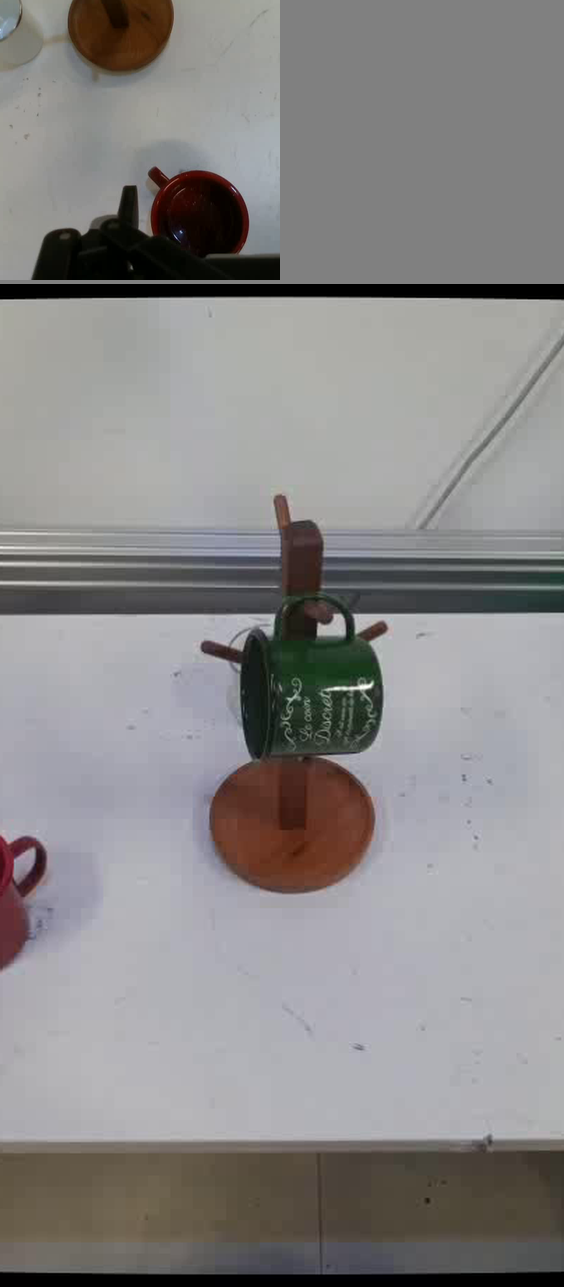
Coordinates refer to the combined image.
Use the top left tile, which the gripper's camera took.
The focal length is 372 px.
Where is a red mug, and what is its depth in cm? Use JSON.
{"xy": [200, 212], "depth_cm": 45.5}
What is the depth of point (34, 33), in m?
0.524
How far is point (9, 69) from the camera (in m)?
0.553
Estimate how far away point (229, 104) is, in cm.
49.3
